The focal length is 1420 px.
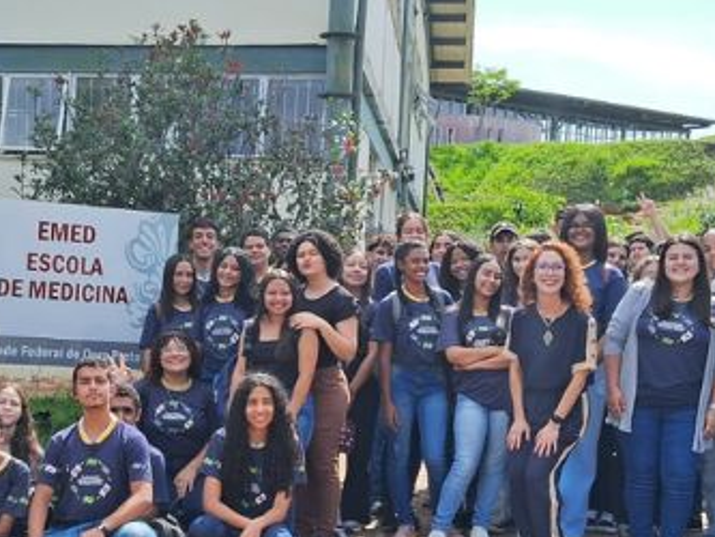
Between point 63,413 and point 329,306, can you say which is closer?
point 329,306

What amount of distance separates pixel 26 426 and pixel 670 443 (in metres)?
3.14

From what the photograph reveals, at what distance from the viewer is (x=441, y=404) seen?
7.54m

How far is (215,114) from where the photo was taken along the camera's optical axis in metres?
10.9

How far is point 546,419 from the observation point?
7147 millimetres

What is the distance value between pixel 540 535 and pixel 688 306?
1.33m

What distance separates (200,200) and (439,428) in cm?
380

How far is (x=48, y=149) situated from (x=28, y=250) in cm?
186

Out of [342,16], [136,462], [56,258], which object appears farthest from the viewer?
[342,16]

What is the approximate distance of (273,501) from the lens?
6385 millimetres

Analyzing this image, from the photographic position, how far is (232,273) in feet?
24.6

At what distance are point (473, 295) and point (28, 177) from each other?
7.35 m

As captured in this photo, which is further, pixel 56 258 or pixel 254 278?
pixel 56 258

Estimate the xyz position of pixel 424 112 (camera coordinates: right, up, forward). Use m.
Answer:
(1.31, 3.12, 28.98)

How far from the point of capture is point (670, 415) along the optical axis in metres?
7.07

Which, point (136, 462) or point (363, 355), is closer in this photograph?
point (136, 462)

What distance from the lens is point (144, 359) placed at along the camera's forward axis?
6996 mm

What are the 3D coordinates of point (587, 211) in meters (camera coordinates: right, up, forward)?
(1.26, 0.31, 8.05)

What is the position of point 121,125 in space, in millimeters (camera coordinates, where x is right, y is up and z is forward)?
(-1813, 1099, 10811)

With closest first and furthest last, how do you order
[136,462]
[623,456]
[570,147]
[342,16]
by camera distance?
1. [136,462]
2. [623,456]
3. [342,16]
4. [570,147]

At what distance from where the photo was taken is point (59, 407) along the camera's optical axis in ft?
33.0

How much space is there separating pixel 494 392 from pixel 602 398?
0.53 m

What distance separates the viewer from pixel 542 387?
23.5 feet
